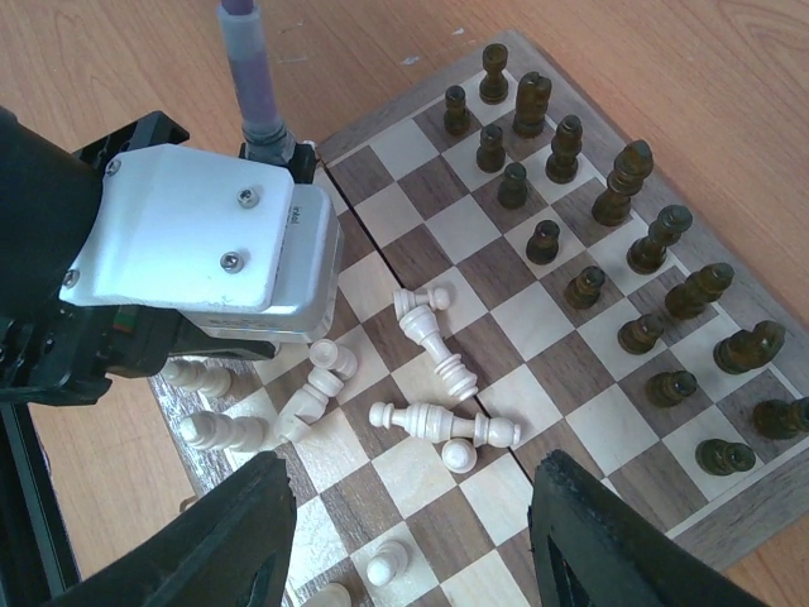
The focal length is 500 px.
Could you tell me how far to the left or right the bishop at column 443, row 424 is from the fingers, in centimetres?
To be in line with the bishop at column 443, row 424, the fingertips should slide 1.4 cm right.
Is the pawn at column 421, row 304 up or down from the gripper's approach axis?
For pointing at the pawn at column 421, row 304, the required vertical shift in the tool frame is down.
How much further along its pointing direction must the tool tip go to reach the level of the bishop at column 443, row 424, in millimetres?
Along where the gripper points, the separation between its tips and the bishop at column 443, row 424 is 105 mm.
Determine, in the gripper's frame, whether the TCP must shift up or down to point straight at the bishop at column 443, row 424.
In gripper coordinates, pointing straight at the bishop at column 443, row 424 requires the gripper to move down.
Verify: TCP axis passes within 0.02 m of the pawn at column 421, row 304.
No.
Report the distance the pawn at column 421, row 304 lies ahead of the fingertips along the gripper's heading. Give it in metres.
The axial distance from the jaws to the pawn at column 421, row 304 is 0.146 m.
